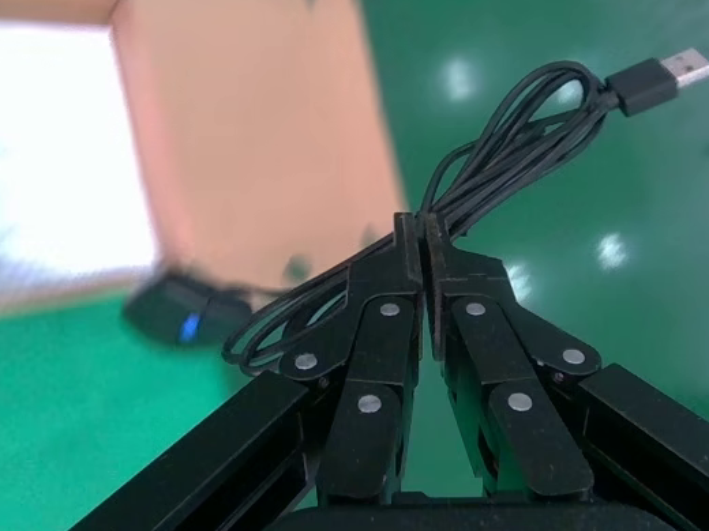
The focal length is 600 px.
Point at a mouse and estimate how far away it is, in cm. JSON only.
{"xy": [184, 309], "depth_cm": 48.9}
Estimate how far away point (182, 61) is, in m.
0.514
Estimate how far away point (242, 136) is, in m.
0.545
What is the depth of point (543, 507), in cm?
6.9
